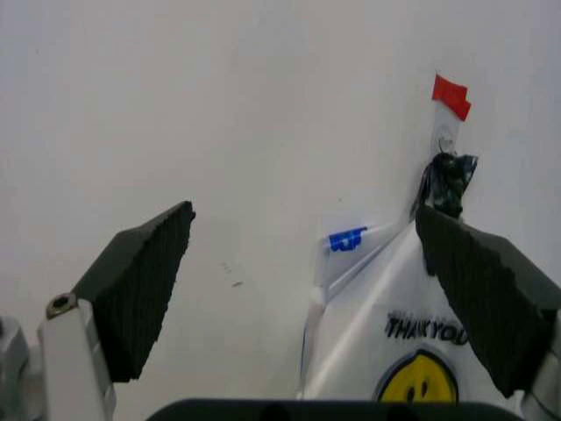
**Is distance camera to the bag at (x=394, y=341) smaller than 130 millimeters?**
No

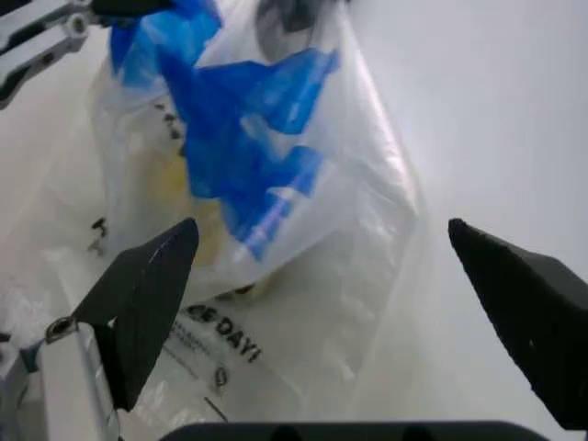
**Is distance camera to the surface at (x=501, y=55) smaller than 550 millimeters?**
Yes

